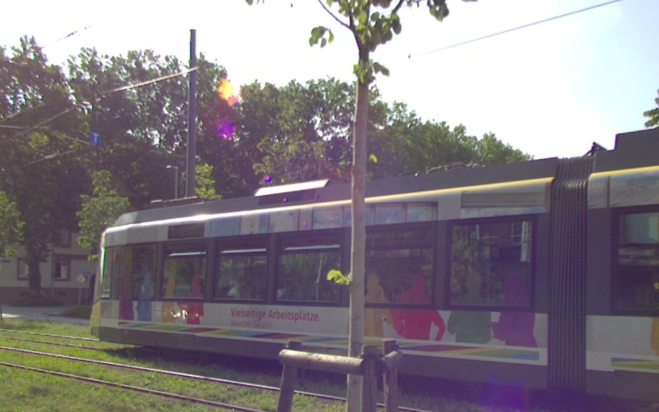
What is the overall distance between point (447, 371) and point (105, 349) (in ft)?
36.7

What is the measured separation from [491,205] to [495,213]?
0.13 meters

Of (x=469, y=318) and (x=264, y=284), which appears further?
(x=264, y=284)

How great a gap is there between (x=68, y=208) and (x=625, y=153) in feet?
171

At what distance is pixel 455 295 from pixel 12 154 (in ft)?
169

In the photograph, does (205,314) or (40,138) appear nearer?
(205,314)

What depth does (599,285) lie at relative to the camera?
768 cm

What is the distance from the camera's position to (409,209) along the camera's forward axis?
9.73 meters

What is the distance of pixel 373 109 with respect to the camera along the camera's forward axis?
3.45 meters

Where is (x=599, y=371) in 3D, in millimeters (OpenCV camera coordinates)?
(3253, 1942, 7509)

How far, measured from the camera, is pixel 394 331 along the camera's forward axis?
9572 millimetres

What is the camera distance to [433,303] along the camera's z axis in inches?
363

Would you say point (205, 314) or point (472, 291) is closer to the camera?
point (472, 291)

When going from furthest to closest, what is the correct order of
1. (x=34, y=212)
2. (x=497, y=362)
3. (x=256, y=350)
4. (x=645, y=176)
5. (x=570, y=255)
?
1. (x=34, y=212)
2. (x=256, y=350)
3. (x=570, y=255)
4. (x=497, y=362)
5. (x=645, y=176)

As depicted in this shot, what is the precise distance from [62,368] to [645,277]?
1061 centimetres

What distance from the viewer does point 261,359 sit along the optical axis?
11332 millimetres

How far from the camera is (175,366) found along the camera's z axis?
13155 millimetres

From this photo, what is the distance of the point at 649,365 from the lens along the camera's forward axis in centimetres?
718

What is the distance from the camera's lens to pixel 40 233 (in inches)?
2050

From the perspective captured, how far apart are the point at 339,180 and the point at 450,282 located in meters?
3.07

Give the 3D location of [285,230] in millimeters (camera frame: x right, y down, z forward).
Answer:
(-769, 436, 11433)

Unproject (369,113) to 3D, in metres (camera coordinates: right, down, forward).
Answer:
(0.21, -0.47, 3.44)

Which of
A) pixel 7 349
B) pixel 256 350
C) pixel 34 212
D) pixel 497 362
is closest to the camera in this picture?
pixel 497 362
